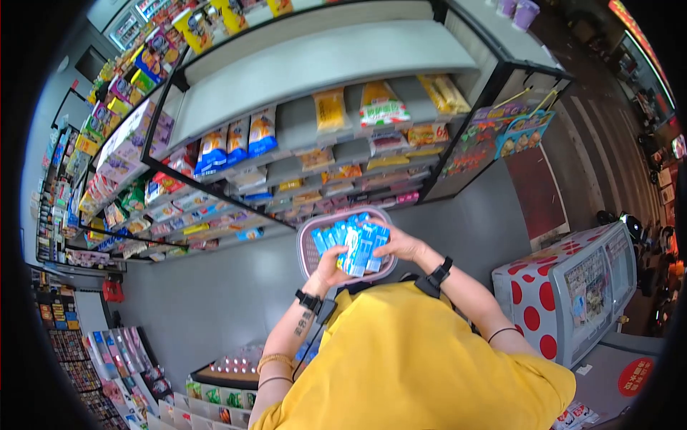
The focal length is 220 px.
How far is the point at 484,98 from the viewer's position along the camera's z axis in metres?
0.475

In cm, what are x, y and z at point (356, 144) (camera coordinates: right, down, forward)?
(-0.3, -23.3, 75.5)

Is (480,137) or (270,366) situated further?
(480,137)

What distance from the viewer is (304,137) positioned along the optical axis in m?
0.607

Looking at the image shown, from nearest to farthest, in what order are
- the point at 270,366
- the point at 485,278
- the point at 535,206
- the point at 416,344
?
the point at 416,344 < the point at 270,366 < the point at 485,278 < the point at 535,206

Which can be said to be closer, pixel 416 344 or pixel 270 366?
pixel 416 344

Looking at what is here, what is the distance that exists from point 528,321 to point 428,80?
148.0cm

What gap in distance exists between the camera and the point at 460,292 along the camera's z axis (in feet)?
1.452

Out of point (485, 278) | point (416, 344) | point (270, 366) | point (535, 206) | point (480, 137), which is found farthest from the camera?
point (535, 206)

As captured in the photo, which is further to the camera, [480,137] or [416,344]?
[480,137]

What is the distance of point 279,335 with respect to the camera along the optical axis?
442mm

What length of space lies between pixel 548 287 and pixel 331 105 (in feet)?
4.451

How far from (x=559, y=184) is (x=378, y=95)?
312.8 centimetres

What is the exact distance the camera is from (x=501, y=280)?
1298 millimetres

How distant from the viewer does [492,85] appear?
0.413 meters

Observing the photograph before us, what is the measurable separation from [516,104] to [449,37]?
11.02 inches

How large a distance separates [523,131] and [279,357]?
0.986 meters

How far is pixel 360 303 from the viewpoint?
0.451m

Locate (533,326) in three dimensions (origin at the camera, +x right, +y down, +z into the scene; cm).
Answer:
(110.2, 72.2, 88.8)

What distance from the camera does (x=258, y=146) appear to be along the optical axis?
57.7 cm

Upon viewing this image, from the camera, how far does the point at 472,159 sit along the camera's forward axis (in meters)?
0.831

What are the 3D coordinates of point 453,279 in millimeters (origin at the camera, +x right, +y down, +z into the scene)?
(229, 162, 469)

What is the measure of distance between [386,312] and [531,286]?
1.210 meters
